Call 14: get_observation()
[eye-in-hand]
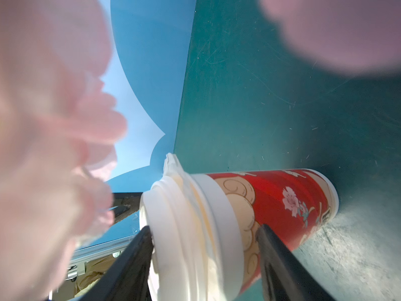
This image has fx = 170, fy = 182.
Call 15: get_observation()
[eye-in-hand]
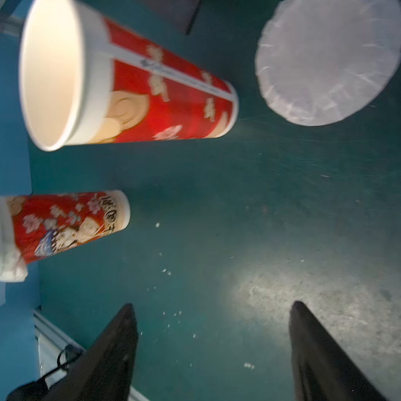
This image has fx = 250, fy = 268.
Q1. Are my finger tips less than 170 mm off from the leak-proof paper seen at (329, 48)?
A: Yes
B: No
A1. B

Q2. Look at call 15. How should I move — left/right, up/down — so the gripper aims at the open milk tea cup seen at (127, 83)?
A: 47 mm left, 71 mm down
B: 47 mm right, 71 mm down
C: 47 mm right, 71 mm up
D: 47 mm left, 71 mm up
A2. D

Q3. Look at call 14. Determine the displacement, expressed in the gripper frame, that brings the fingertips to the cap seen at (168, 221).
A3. 17 mm left, 16 mm up, 1 mm back

